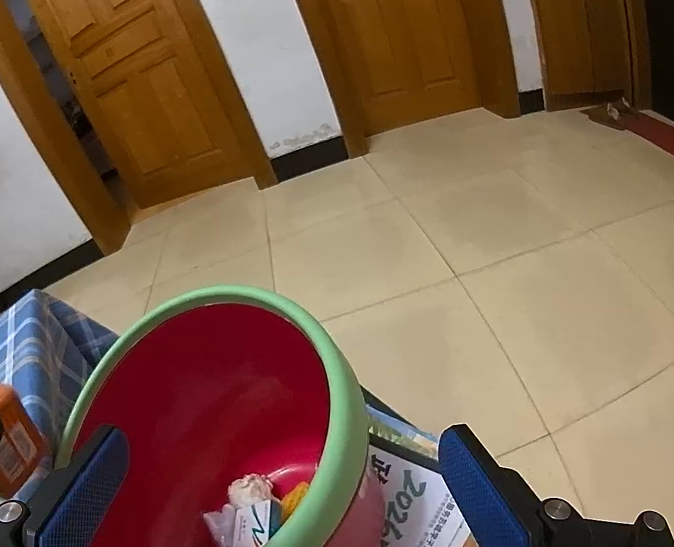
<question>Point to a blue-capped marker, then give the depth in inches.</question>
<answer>There isn't a blue-capped marker in this view.</answer>
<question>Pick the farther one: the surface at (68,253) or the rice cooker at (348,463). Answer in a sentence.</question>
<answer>I can't spot any rice cooker.</answer>
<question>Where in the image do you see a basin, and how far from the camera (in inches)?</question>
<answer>(346,391), 8 inches</answer>
